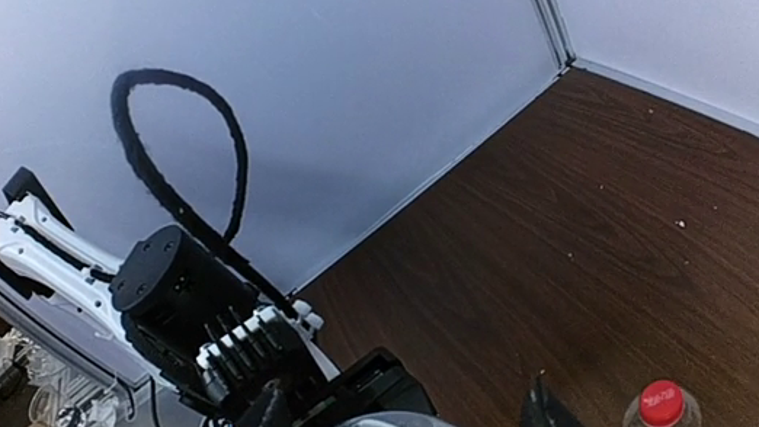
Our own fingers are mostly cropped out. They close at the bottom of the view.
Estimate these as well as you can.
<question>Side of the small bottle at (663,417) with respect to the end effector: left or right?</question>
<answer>From what I can see, right.</answer>
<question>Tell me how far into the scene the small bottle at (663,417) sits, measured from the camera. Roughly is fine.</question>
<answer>26 centimetres or so.</answer>
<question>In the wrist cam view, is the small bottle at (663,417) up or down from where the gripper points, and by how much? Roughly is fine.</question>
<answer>That's 17 centimetres down, gripper frame.</answer>
